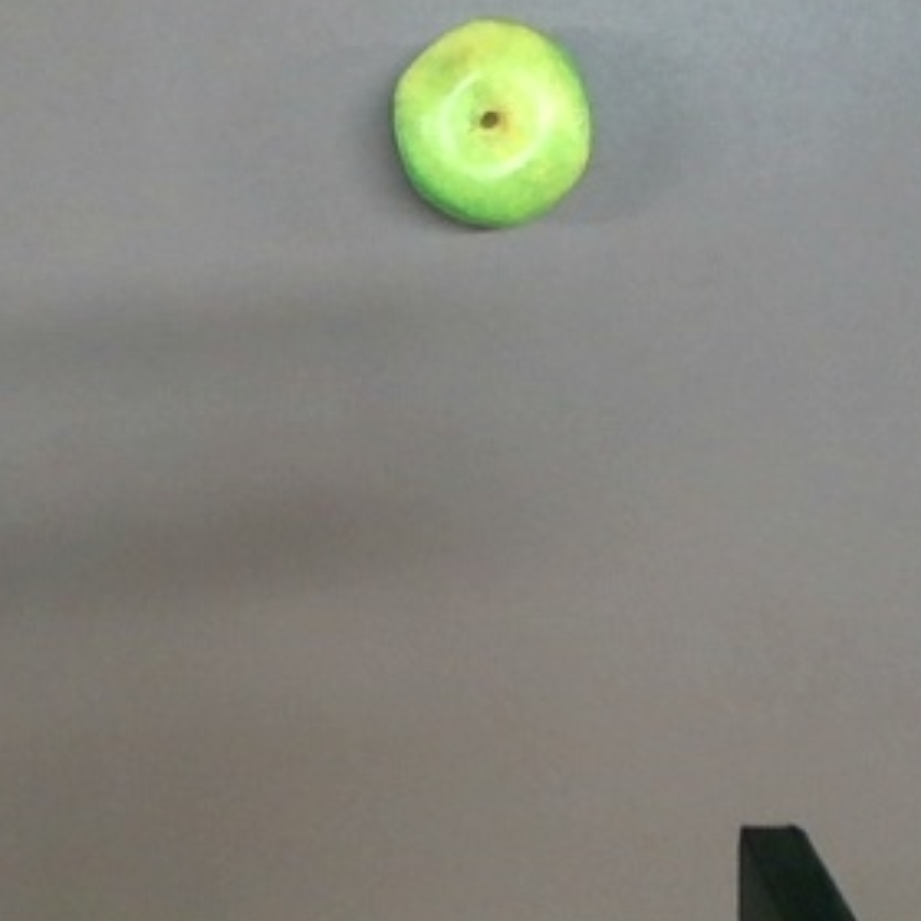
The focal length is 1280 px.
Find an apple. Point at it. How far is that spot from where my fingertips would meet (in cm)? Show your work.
Where the fingertips would meet: pixel (364, 853), depth ≈ 16.4 cm
Apple: pixel (495, 136), depth ≈ 49.0 cm
Ahead = object depth - fingertip depth = 49.0 - 16.4 = 32.6 cm
Right of the fingertips ≈ 2.9 cm
Down from the fingertips ≈ -15.7 cm
Distance = √(ahead² + right² + down²) = √(32.6² + 2.9² + (-15.7)²) = 36.3 cm
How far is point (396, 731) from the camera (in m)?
0.610
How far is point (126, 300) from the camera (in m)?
0.571
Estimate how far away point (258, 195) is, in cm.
56.0
